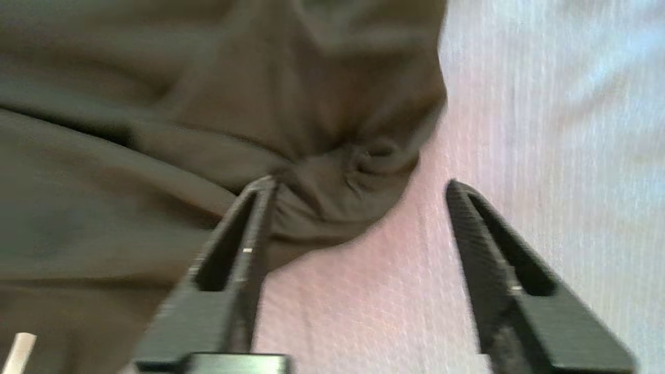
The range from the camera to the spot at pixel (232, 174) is 6.5 inches.
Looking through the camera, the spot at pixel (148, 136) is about 6.3 inches away.
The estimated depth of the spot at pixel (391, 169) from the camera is 6.0 inches.
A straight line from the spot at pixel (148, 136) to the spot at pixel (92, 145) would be 1.0 inches long.
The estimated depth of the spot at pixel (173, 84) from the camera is 6.3 inches.
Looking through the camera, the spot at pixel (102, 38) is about 5.9 inches away.
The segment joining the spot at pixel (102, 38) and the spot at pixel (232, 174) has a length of 3.3 inches.
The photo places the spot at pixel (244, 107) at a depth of 6.3 inches.
